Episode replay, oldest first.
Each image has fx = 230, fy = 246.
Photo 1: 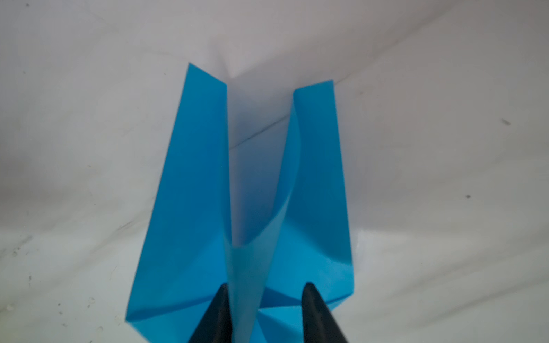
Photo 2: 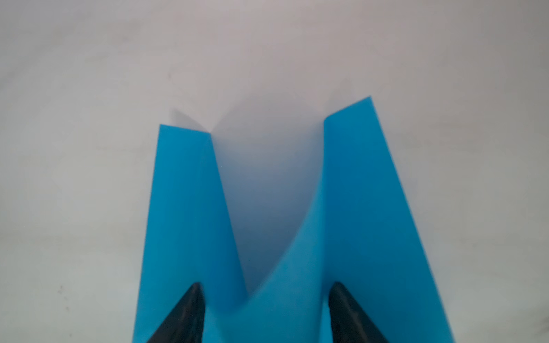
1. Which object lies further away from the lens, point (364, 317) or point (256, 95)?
Point (256, 95) is more distant.
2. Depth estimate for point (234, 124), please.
97 millimeters.
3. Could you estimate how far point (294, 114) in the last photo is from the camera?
It's roughly 96 millimeters from the lens.
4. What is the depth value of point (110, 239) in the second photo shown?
About 105 millimeters.
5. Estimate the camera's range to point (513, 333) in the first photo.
Around 127 millimeters.
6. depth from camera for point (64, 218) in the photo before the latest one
Maybe 135 millimeters.
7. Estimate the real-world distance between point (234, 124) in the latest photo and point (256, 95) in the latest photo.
Around 15 millimeters, point to point.
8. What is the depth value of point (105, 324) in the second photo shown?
111 millimeters.
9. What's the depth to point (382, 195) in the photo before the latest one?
Roughly 112 millimeters from the viewpoint.
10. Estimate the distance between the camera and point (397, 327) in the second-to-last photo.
I'd estimate 134 millimeters.
